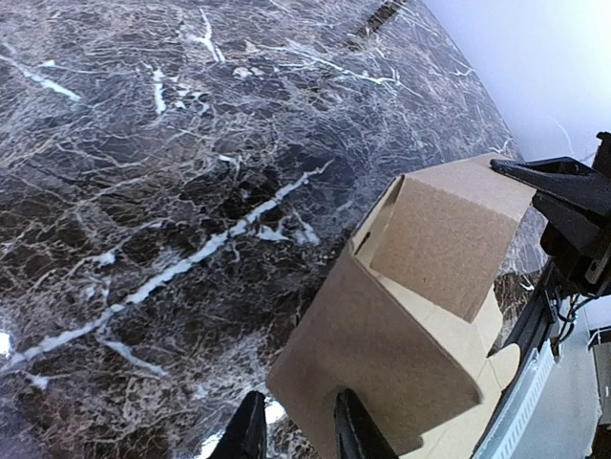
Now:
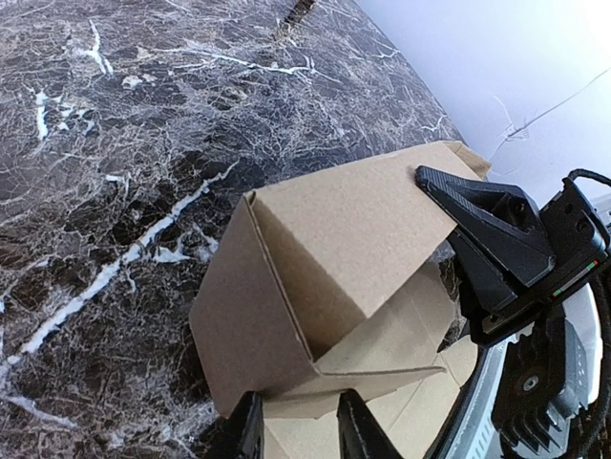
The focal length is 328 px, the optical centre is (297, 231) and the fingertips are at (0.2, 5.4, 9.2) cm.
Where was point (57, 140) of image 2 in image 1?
[175, 116]
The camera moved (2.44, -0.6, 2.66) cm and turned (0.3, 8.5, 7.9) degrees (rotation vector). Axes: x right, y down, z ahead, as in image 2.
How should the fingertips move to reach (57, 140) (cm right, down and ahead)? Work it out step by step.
Same point in image 1: (175, 116)
Lens distortion: too large to triangulate
Depth by eye ~ 14.9 cm
Right of the camera ~ -13.8 cm
Down from the camera ~ -5.2 cm
From the fingertips = (right, down, depth) - fingertips = (-13.8, -5.2, 14.9) - (0.2, 5.4, 9.2) = (-14.0, -10.6, 5.7) cm
Between the fingers? no
